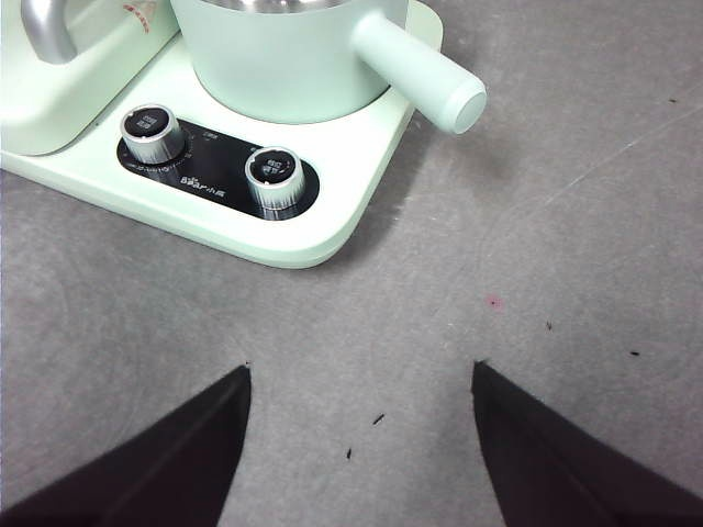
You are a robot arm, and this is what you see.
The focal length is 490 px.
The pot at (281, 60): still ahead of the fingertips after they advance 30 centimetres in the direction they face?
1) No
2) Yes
1
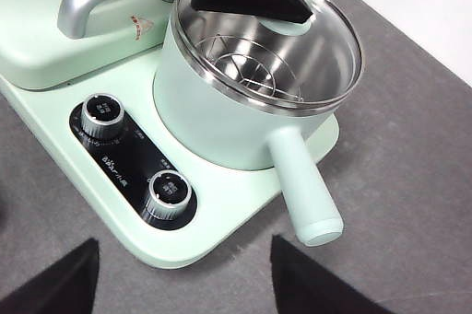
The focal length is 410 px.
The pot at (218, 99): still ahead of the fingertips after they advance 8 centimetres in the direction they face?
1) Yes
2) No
1
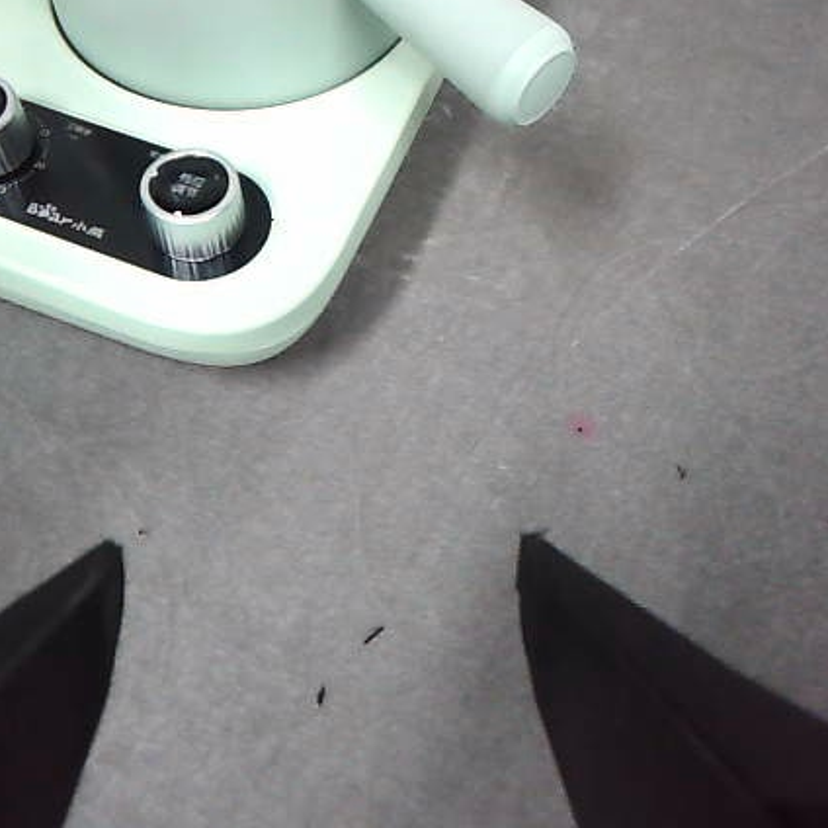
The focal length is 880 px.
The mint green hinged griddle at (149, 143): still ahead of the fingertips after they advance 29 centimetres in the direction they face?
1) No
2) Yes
1
